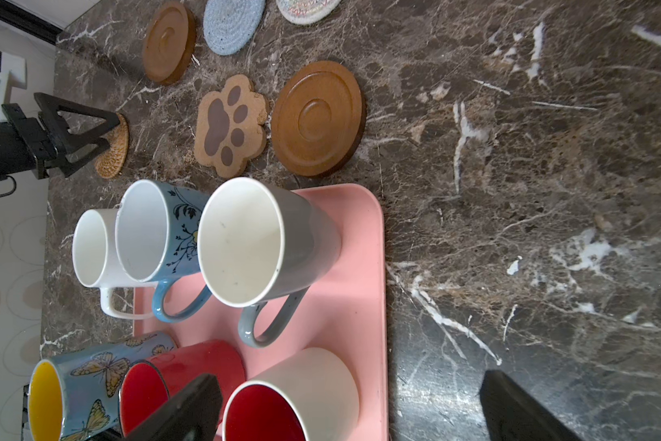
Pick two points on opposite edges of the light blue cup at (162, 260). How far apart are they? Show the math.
Real size ≈ 11.7 cm
Edge pixels: (161, 182), (164, 321)
Size in pixels = √((164 − 161)² + (321 − 182)²) = 139 px
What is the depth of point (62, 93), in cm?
56.8
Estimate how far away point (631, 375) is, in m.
0.173
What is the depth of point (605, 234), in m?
0.182
